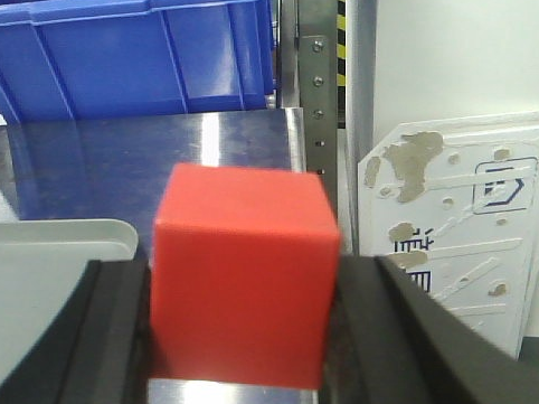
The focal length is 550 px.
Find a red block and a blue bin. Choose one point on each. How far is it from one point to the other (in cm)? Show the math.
Red block: pixel (245, 262), depth ≈ 9.5 cm
Blue bin: pixel (176, 40), depth ≈ 56.7 cm
Offset across the image ≈ 14.3 cm
Depth offset = 56.7 - 9.5 = 47.2 cm
Straight-line distance = √(offset across the image² + depth offset²) = √(14.3² + 47.2²) = 49.3 cm
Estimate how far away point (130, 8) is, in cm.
53.1
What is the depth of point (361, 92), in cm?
93.0
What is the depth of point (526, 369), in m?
0.076
